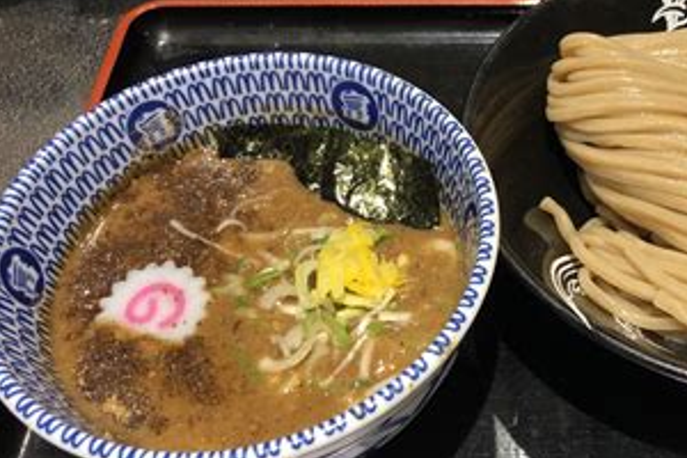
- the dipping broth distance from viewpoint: 0.420 m
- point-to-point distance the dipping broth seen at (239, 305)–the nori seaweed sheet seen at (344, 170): 0.062 m
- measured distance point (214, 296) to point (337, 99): 0.079 m
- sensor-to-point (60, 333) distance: 0.410 m
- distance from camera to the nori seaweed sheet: 0.448 m
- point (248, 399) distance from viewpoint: 0.398 m
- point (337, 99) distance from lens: 0.440 m
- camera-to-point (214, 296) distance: 0.423 m
